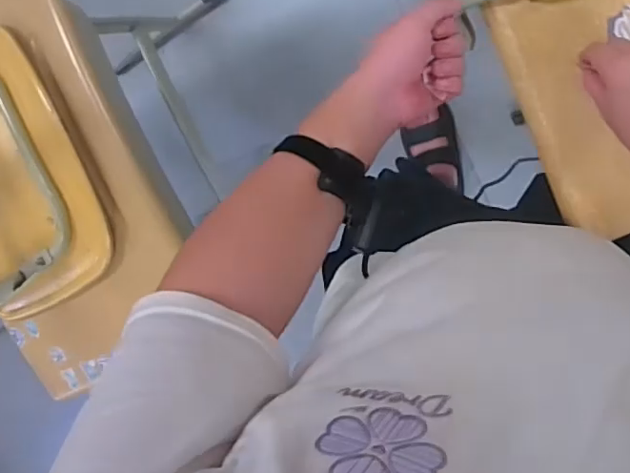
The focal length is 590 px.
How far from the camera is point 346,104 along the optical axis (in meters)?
0.450

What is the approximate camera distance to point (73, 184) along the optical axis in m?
0.673

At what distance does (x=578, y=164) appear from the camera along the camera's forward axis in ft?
1.836

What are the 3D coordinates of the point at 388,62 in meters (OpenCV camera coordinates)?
(0.059, -0.141, 0.462)

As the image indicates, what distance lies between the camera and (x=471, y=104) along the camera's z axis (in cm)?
132.7

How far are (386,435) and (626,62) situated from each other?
383mm

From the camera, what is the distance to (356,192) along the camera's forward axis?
0.459 m

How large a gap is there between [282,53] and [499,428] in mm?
1209

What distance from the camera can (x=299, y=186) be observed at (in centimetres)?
42.8

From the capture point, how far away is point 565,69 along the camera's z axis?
1.726 ft

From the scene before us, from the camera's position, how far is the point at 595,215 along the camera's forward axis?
1.880 ft

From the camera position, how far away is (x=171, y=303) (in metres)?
0.354

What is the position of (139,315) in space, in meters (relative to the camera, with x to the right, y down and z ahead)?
(-0.111, 0.052, 0.359)

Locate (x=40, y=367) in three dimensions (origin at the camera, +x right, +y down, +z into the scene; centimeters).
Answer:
(-44.0, 22.3, 85.1)
